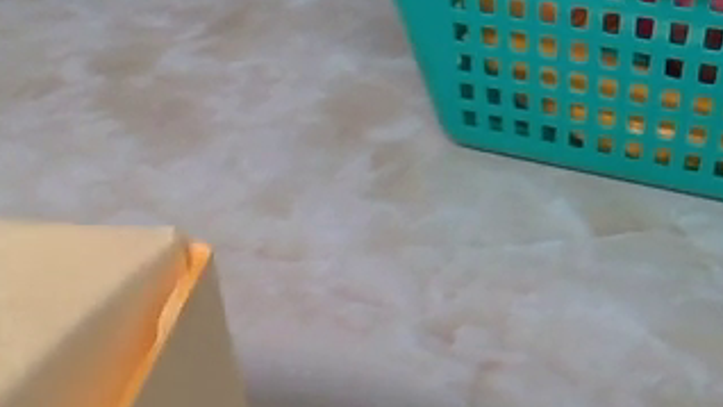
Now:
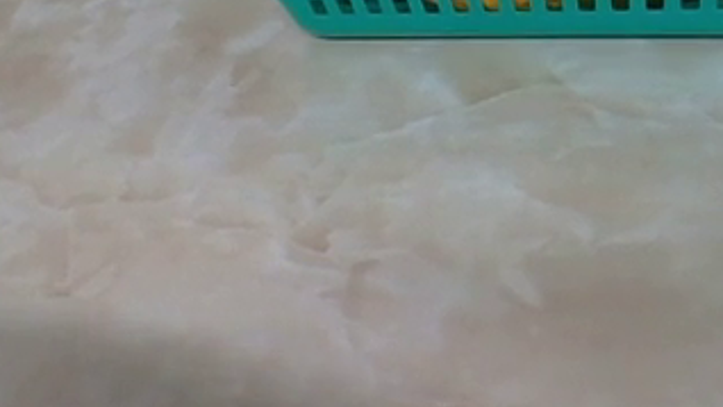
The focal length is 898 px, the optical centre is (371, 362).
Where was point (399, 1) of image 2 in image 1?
[547, 130]
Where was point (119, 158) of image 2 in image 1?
[256, 214]
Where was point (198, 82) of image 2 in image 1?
[338, 161]
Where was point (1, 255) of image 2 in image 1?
hidden
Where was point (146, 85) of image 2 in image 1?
[287, 152]
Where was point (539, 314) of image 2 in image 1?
out of view
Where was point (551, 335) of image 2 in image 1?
out of view
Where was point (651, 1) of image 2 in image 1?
out of view
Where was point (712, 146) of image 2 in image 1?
out of view
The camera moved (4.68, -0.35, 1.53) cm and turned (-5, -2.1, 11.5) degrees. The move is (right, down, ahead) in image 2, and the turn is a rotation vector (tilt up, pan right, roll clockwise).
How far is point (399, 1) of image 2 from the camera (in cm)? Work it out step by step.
Same point in image 1: (547, 130)
Lens distortion: small
With the camera's turn undone = (547, 130) rotated by (5, 2.1, -11.5) degrees = (527, 7)
Parallax in x = 527 - 399 = 128 px
Pixels from centre = 527 - 371 = 156 px
Depth = (focal length · move right - pixels from centre · move ahead) / parallax = (898 · 4.68 - 156 · 1.53) / 128 = (4202.64 - 238.68) / 128 = 3963.96 / 128 = 31.0 cm
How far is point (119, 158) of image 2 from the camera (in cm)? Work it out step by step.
Same point in image 1: (256, 214)
Lens distortion: small
With the camera's turn undone = (256, 214) rotated by (5, 2.1, -11.5) degrees = (252, 157)
Parallax in x = 252 - 119 = 133 px
Pixels from centre = 252 - 371 = -119 px
Depth = (focal length · move right - pixels from centre · move ahead) / parallax = (898 · 4.68 - (-119) · 1.53) / 133 = (4202.64 - (-182.07)) / 133 = 4384.71 / 133 = 33.0 cm
